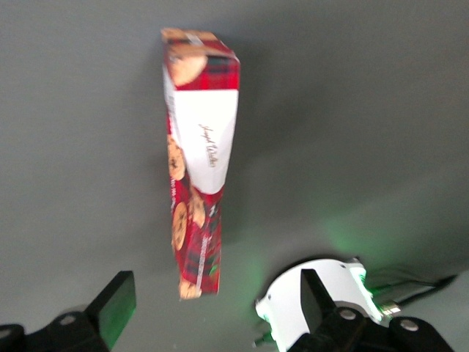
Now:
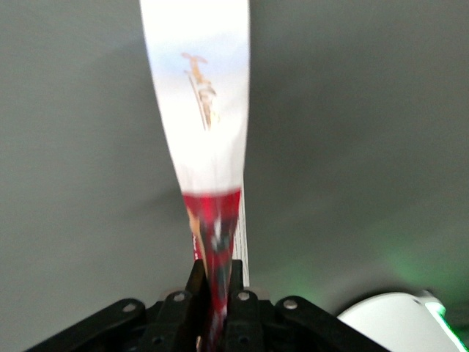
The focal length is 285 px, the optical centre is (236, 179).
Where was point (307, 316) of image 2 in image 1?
on the gripper
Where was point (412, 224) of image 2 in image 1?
[341, 202]
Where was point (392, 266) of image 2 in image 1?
[326, 236]
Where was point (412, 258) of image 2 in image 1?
[343, 230]
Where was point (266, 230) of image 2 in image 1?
hidden
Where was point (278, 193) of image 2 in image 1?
hidden
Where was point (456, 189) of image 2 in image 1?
[375, 173]
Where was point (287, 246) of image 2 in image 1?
[232, 216]
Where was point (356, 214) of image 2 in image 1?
[290, 192]
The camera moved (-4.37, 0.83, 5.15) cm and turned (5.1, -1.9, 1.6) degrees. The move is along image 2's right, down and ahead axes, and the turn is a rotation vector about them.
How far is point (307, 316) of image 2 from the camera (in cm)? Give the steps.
In image 1: it moves with the camera, so can't triangulate
Depth ≈ 10.1 cm
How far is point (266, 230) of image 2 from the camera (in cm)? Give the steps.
In image 1: hidden, so can't triangulate
Depth ≈ 27.5 cm
